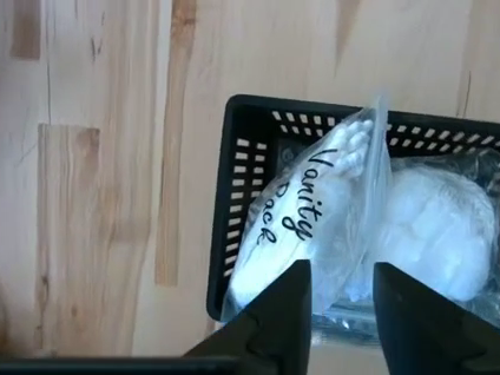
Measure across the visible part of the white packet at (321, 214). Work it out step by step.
True size ≈ 5.7 cm
Endpoints: (257, 197), (373, 228)
Size in pixels = √((373 − 257)² + (228 − 197)²) = 120 px
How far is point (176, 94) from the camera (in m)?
0.239
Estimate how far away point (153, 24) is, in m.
0.234
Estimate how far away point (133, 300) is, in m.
0.259
